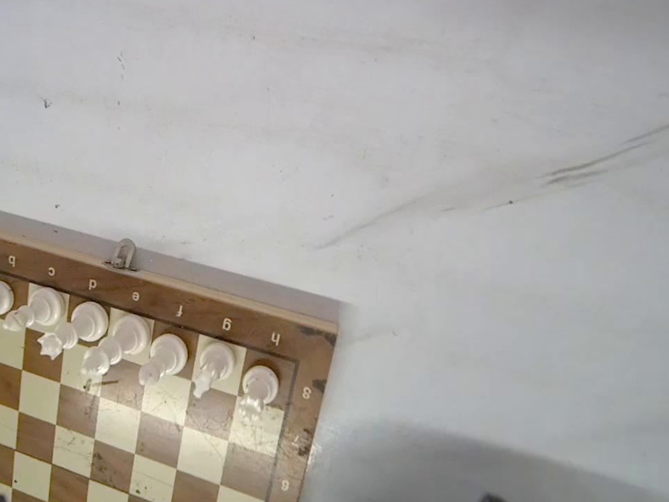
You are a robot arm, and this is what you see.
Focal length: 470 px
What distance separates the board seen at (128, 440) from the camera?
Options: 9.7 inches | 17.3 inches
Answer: 9.7 inches
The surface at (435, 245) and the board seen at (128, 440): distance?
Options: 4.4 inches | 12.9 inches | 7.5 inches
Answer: 7.5 inches
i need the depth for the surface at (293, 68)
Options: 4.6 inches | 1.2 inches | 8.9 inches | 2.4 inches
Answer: 8.9 inches
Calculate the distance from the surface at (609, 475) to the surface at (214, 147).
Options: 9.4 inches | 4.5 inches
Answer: 9.4 inches
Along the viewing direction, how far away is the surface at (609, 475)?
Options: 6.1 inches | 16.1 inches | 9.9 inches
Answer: 9.9 inches
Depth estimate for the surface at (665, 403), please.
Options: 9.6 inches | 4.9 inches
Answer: 9.6 inches
